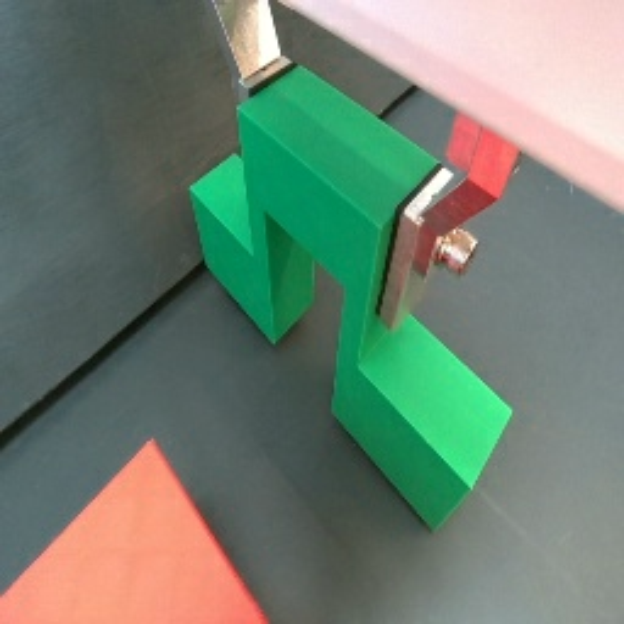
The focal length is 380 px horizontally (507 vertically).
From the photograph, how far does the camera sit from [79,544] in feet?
0.384

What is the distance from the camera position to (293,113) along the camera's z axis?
140 mm

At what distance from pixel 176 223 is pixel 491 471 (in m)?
0.197

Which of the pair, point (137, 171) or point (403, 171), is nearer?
point (403, 171)

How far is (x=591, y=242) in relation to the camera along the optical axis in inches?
9.77

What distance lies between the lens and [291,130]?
0.134m

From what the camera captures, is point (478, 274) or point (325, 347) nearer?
point (325, 347)

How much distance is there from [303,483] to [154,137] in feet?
0.547

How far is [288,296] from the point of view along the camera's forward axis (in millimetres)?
208

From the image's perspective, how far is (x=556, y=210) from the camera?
26.3 cm

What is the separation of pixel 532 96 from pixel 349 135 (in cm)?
7.9

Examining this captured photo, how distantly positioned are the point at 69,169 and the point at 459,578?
239mm

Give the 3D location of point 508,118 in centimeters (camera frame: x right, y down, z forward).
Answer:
(3.4, -2.5, 6.4)

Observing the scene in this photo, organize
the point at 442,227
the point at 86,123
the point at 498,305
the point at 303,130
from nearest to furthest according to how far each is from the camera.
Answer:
the point at 442,227 < the point at 303,130 < the point at 86,123 < the point at 498,305

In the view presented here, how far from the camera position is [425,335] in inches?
6.64

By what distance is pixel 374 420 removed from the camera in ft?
0.560

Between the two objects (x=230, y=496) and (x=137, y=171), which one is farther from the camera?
(x=137, y=171)

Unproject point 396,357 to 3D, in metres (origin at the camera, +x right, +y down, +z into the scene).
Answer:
(0.039, 0.014, 0.163)

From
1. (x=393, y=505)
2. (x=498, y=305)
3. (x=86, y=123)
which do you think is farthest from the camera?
(x=498, y=305)

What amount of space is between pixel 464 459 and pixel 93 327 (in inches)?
7.43

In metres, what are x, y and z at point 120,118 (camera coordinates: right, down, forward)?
(-0.102, -0.082, 0.211)

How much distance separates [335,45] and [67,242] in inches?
8.27

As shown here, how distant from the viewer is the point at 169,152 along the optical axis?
224 mm
